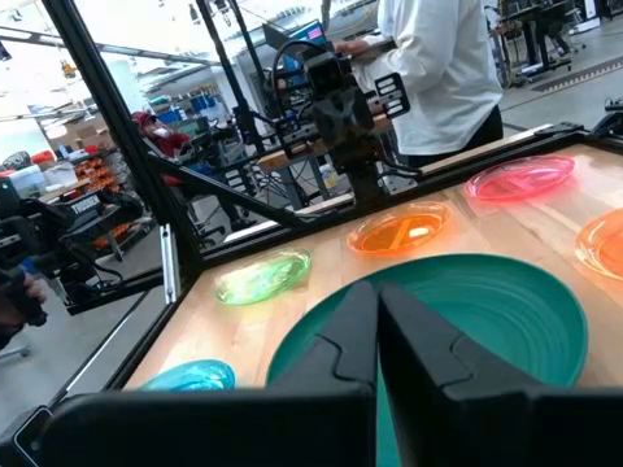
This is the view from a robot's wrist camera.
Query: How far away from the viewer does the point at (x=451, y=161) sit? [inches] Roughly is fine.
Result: 32 inches
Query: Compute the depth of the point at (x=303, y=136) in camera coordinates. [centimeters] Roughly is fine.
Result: 59 centimeters
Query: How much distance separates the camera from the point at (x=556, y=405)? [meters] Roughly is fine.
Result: 0.03 meters
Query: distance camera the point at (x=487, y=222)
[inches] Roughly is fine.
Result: 21 inches
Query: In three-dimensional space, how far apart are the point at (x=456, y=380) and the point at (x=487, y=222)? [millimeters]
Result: 535 millimeters
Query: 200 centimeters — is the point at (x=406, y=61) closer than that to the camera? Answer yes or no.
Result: Yes
